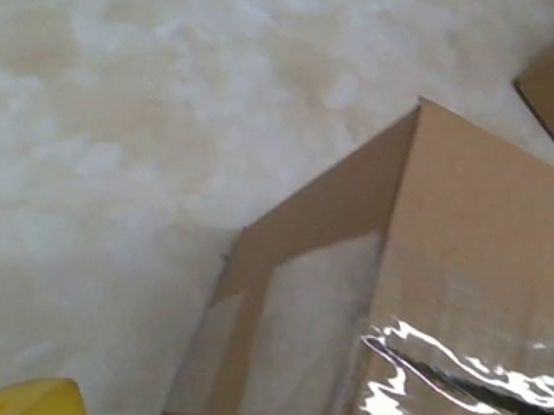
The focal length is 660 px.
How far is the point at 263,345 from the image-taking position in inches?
7.96

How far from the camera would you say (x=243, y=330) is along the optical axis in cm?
23.1

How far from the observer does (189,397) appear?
255 mm

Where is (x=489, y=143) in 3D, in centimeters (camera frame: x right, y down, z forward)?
(5.8, -1.8, 17.4)

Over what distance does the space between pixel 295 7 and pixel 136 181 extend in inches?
5.34

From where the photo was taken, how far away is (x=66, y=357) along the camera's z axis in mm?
280

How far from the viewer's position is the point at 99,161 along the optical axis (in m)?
0.31

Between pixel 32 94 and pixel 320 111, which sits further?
pixel 320 111

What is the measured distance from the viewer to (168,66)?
0.33 m

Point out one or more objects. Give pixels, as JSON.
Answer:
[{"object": "clear shiny tape", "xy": [466, 380]}]

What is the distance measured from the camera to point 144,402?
0.29 metres

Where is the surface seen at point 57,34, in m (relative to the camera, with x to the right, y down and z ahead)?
(-0.100, -0.080, 0.314)

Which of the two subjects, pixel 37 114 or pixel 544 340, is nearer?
pixel 544 340

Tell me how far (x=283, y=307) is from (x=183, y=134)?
0.15 metres

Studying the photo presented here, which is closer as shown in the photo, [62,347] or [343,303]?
[343,303]

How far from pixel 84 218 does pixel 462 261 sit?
0.19 m

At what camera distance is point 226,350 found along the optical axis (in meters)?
0.24

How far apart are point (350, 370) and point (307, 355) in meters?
0.03
